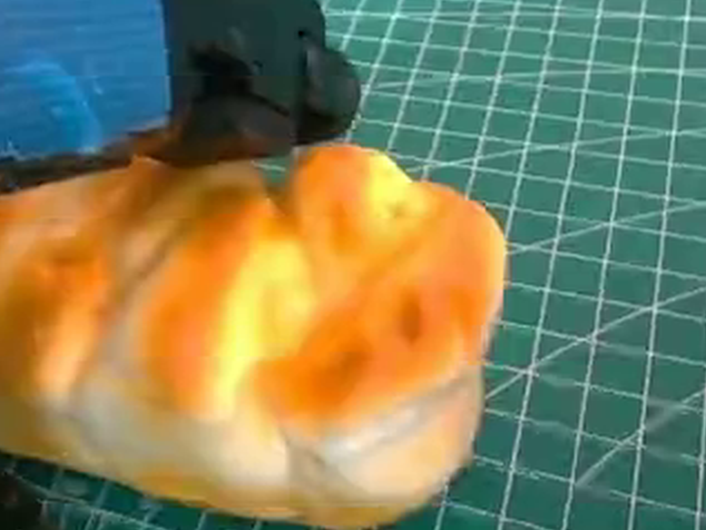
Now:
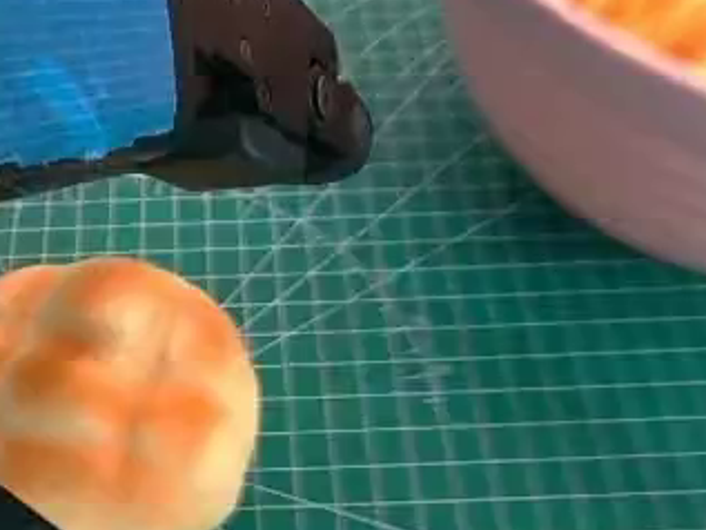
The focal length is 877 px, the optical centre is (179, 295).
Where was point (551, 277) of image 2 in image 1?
out of view
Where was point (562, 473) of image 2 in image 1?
out of view
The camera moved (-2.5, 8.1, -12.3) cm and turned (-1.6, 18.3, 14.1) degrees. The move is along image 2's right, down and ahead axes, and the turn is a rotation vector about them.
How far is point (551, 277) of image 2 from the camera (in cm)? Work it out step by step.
Match in image 1: out of view, so can't triangulate
Estimated depth ≈ 23.8 cm
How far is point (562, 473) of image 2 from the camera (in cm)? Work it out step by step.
Match in image 1: out of view, so can't triangulate
Estimated depth ≈ 20.9 cm
